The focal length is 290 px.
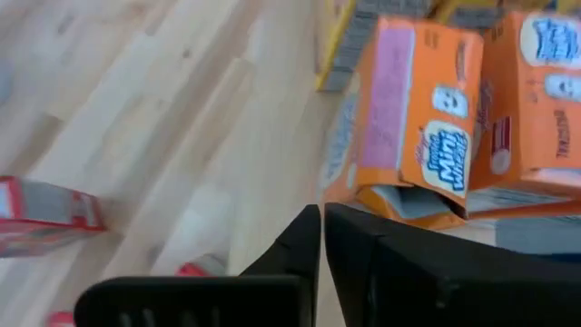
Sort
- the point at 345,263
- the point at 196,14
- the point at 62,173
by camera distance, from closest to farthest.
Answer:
the point at 345,263 < the point at 62,173 < the point at 196,14

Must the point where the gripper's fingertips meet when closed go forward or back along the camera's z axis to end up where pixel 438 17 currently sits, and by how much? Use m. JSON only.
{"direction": "forward", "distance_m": 0.038}

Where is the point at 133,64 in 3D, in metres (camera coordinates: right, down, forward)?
(-0.211, -0.134, 0.387)

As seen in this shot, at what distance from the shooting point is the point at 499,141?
106mm

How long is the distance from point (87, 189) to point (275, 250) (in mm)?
359

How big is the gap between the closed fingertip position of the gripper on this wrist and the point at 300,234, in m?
0.034

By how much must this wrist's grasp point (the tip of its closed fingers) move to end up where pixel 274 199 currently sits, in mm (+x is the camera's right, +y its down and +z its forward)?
(-23, 5, 102)

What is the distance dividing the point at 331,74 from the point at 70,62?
36.8 cm

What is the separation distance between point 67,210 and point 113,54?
22.4cm

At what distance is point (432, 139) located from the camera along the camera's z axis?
0.100m

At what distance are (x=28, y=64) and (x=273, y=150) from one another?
1.222 ft

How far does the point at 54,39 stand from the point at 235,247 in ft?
1.301

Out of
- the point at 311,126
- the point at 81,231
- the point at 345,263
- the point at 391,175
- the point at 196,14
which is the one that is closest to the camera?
the point at 345,263

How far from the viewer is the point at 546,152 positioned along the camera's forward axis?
0.313ft

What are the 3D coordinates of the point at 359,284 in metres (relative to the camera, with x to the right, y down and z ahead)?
(0.014, 0.026, 0.063)

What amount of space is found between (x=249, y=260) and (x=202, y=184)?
0.182m

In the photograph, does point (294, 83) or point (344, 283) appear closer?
point (344, 283)

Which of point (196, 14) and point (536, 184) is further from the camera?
point (196, 14)

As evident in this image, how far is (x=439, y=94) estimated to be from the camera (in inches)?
4.11

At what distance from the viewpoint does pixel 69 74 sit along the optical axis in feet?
1.220

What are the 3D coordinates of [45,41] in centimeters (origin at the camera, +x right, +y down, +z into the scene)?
(-32.3, -16.3, 38.0)

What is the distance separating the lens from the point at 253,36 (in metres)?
0.423

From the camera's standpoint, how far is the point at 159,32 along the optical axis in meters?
0.405

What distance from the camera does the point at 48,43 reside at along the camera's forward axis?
1.245 feet

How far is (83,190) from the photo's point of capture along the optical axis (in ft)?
1.111

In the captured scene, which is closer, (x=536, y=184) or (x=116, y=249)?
(x=536, y=184)

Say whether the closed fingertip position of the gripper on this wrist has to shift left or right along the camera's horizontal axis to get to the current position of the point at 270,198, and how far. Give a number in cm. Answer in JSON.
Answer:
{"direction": "left", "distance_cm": 2.6}
